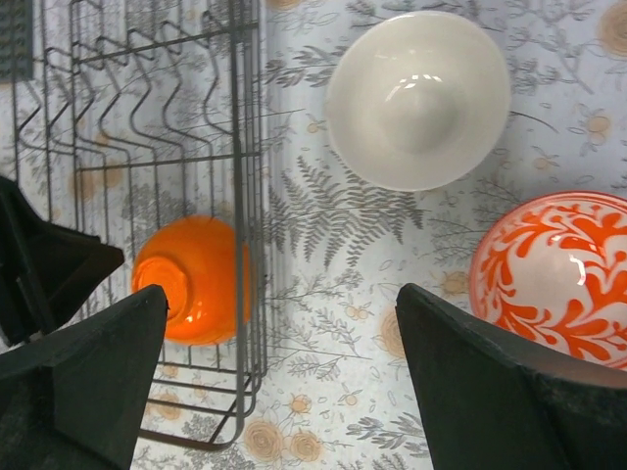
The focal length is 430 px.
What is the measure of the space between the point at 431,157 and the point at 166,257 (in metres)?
0.222

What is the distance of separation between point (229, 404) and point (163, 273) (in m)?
0.159

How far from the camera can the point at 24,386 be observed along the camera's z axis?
0.214ft

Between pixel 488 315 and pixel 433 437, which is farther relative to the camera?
pixel 488 315

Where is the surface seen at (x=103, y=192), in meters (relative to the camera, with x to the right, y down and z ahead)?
(-0.225, -0.046, 0.437)

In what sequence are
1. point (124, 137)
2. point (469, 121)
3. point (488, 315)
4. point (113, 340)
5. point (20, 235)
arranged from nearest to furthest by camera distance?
point (113, 340) → point (20, 235) → point (488, 315) → point (469, 121) → point (124, 137)

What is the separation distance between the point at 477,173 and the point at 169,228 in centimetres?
24.9

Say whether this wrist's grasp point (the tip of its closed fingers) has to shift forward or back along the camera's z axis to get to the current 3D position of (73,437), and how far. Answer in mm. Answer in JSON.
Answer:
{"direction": "back", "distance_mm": 68}

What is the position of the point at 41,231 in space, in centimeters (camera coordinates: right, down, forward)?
(-15.7, -0.2, 23.2)

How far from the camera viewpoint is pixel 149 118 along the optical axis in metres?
0.417

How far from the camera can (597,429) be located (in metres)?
0.057

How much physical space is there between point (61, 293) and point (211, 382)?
192 millimetres

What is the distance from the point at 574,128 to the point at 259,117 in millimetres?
246

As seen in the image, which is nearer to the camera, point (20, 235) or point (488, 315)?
point (20, 235)

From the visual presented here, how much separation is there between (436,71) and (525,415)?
305mm

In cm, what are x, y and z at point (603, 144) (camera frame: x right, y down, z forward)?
(20.2, -6.3, 30.8)

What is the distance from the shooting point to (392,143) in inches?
13.76

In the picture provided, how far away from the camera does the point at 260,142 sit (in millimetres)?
383

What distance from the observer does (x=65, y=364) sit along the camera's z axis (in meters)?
0.078

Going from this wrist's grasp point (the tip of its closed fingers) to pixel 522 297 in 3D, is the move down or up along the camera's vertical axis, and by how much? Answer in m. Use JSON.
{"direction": "down", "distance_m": 0.024}

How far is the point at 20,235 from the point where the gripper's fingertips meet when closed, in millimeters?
160

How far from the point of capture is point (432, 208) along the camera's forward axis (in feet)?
1.124

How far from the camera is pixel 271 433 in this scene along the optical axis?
389 millimetres

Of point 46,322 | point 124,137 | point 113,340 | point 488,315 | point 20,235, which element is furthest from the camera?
point 124,137

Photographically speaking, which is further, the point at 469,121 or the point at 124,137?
the point at 124,137

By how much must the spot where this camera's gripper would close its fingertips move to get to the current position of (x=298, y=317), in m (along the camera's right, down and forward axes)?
(-0.003, 0.054, 0.229)

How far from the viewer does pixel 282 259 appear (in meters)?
0.380
